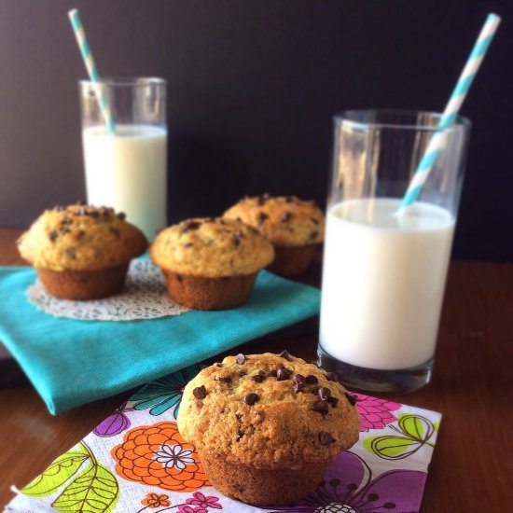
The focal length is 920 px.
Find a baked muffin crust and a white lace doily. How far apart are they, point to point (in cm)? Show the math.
Baked muffin crust: pixel (268, 411), depth ≈ 40.9 cm
White lace doily: pixel (120, 305), depth ≈ 59.2 cm
Difference in the image plane ≈ 10.0 cm
Depth difference = 59.2 - 40.9 = 18.3 cm
Straight-line distance = √(difference in the image plane² + depth difference²) = √(10.0² + 18.3²) = 20.9 cm
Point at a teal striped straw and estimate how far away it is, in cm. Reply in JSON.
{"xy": [451, 109], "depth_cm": 46.5}
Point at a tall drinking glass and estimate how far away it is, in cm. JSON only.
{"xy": [388, 247], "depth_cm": 47.9}
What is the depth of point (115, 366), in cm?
50.7
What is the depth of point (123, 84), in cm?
67.8
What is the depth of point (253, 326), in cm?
55.3
